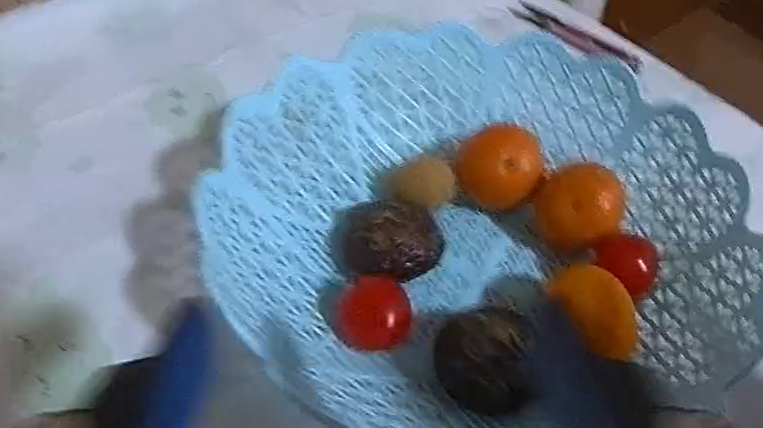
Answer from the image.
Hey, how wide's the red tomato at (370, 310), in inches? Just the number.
1.1

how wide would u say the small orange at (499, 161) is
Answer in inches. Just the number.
1.5

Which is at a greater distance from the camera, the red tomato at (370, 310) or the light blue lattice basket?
light blue lattice basket

